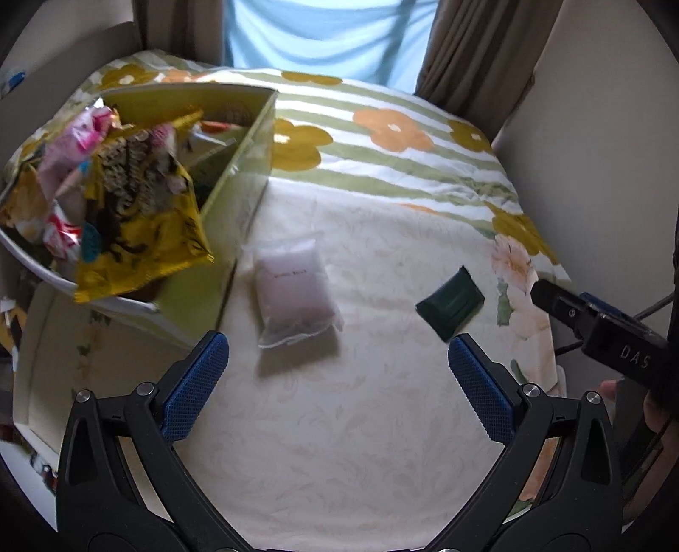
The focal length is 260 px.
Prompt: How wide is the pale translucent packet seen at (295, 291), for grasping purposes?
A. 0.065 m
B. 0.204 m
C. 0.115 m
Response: A.

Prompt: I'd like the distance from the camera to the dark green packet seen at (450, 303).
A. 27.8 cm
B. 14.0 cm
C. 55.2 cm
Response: A.

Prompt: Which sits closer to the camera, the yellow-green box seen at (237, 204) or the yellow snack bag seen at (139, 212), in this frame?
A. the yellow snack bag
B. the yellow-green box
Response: A.

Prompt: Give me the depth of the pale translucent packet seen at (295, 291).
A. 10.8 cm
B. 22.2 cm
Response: B.

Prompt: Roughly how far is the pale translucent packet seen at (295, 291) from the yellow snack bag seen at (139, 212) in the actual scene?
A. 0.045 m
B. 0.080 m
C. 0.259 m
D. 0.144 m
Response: D.

